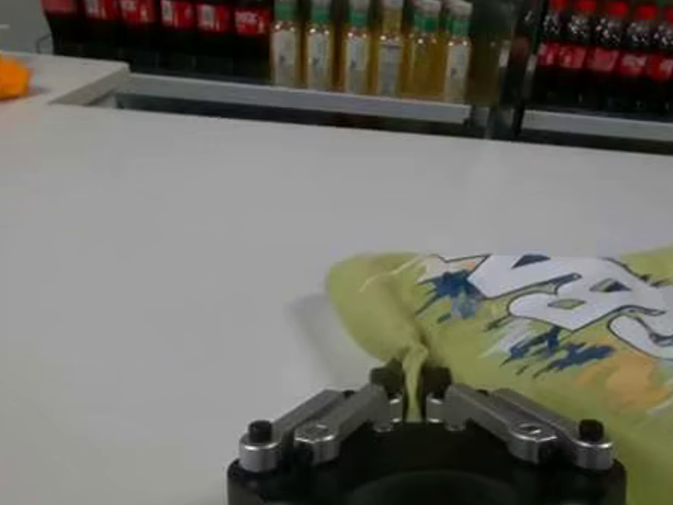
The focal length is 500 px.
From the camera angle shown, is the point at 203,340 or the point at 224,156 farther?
the point at 224,156

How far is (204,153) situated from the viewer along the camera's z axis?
475 millimetres

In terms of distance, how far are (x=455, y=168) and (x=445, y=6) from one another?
27.34 inches

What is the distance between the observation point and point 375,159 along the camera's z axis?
19.74 inches

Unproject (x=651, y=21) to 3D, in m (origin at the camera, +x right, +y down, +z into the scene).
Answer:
(0.678, -0.497, 1.016)

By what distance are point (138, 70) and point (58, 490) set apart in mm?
1008

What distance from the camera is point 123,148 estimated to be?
1.539 feet

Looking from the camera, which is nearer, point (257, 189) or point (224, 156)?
point (257, 189)

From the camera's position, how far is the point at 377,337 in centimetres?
25.6

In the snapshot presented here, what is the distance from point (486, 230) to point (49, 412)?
0.301 m

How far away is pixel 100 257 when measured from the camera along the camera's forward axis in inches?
12.24

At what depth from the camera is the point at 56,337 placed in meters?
0.247

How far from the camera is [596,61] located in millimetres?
1045

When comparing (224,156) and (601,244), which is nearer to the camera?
(601,244)

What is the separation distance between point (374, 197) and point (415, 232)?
6.4cm

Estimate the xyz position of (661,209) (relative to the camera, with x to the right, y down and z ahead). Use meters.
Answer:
(0.311, -0.041, 0.450)

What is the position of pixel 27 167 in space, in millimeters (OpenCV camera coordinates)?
(-246, -68, 420)

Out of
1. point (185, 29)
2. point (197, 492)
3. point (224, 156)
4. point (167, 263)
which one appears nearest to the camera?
point (197, 492)

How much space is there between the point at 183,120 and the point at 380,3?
63.6 centimetres

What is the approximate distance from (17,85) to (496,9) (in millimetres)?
813

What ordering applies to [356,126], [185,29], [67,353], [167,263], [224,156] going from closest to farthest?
[67,353] → [167,263] → [224,156] → [185,29] → [356,126]

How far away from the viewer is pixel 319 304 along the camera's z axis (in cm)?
28.4

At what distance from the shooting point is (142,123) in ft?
1.762
